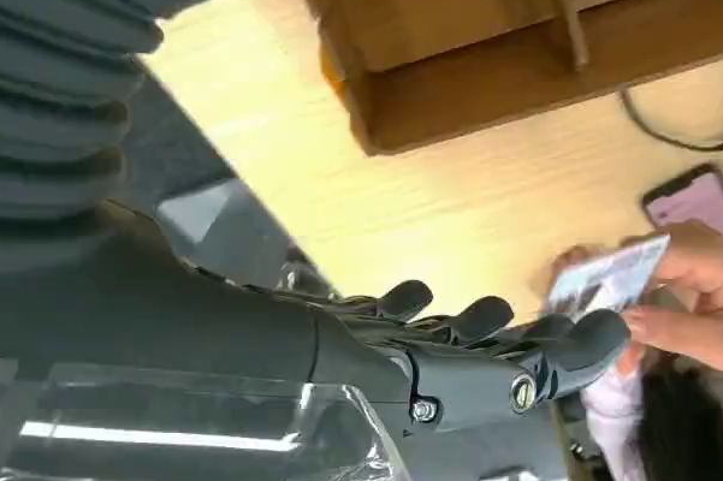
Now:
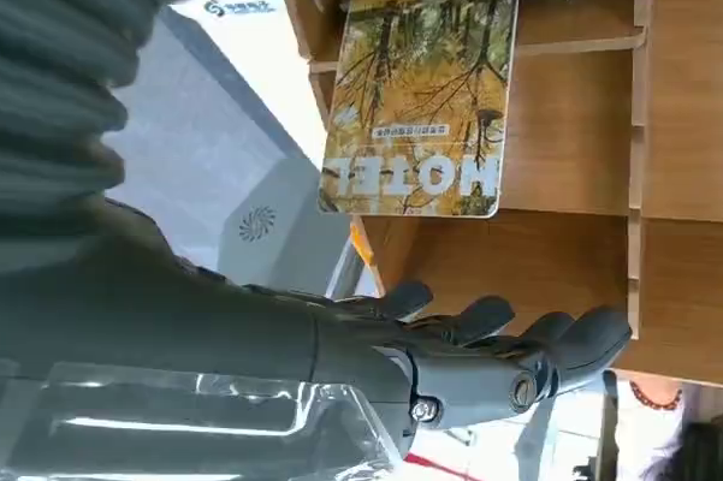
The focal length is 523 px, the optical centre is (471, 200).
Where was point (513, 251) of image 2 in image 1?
[461, 74]
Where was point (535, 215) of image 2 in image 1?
[469, 49]
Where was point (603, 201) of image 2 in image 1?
[519, 14]
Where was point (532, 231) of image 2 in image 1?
[471, 58]
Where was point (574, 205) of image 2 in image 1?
[497, 27]
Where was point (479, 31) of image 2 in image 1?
out of view
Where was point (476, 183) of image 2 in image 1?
out of view
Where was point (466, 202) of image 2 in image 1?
out of view
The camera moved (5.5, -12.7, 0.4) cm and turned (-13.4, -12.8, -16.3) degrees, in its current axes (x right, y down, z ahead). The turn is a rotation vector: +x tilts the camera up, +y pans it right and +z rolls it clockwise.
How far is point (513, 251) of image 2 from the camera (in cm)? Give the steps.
In image 1: (461, 74)
Lens distortion: small
Corrected for the turn = (461, 74) rotated by (13.4, 12.8, 16.3) degrees = (642, -50)
Parallax in y = -50 - 251 = -301 px
Pixels from centre = -50 - 200 = -250 px
Depth = (focal length × move down - pixels from centre × move ahead) / parallax = (523 × (-12.7) - (-250) × 0.4) / (-301) = (-6642.1 - (-100)) / (-301) = -6542.1 / (-301) = 21.7 cm
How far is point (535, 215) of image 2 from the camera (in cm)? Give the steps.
In image 1: (469, 49)
Lens distortion: small
Corrected for the turn = (469, 49) rotated by (13.4, 12.8, 16.3) degrees = (661, -79)
Parallax in y = -79 - 215 = -294 px
Pixels from centre = -79 - 200 = -279 px
Depth = (focal length × move down - pixels from centre × move ahead) / parallax = (523 × (-12.7) - (-279) × 0.4) / (-294) = (-6642.1 - (-111.6)) / (-294) = -6530.5 / (-294) = 22.2 cm
